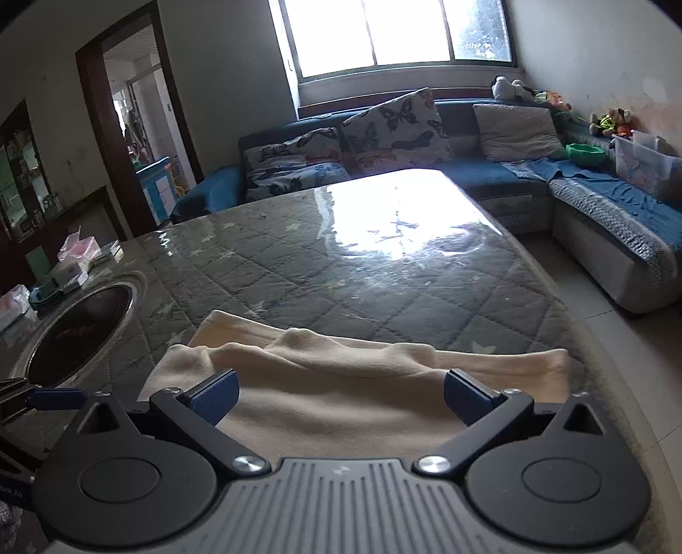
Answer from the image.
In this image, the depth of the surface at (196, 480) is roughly 5 centimetres.
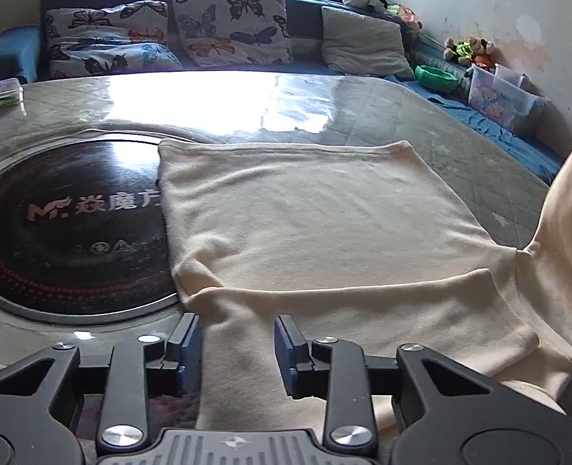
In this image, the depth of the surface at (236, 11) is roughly 177 centimetres.
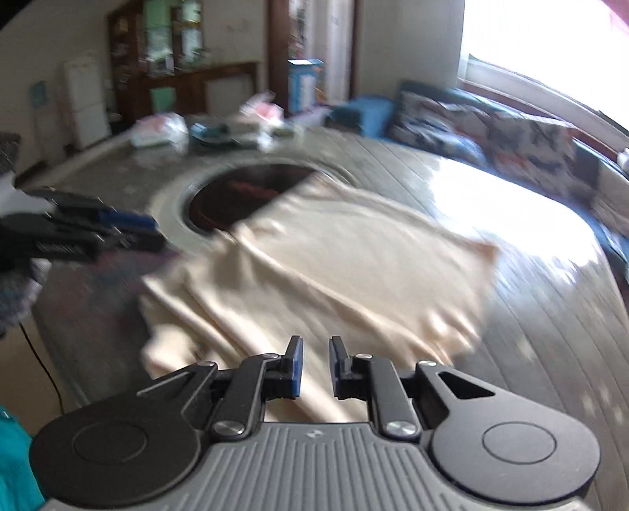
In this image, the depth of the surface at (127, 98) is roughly 314 centimetres.
